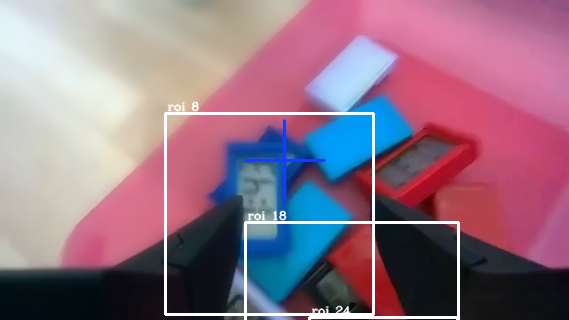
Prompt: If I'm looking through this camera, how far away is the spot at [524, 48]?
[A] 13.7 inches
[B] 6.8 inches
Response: [B] 6.8 inches

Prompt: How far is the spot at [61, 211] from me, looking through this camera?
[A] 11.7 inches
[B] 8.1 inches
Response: [B] 8.1 inches

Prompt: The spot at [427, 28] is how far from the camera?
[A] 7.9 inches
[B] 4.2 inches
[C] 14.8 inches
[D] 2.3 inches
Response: [A] 7.9 inches

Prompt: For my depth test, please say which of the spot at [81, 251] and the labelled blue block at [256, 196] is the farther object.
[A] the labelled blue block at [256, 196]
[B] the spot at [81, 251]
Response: [A] the labelled blue block at [256, 196]

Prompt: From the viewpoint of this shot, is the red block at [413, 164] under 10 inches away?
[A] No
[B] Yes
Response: [B] Yes

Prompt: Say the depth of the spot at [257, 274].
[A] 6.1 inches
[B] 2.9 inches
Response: [A] 6.1 inches

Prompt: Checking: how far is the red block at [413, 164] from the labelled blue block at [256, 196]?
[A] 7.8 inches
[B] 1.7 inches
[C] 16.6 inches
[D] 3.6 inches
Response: [D] 3.6 inches

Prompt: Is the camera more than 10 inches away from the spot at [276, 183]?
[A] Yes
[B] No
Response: [B] No

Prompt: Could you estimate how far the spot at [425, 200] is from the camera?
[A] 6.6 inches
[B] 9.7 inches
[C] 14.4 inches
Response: [A] 6.6 inches

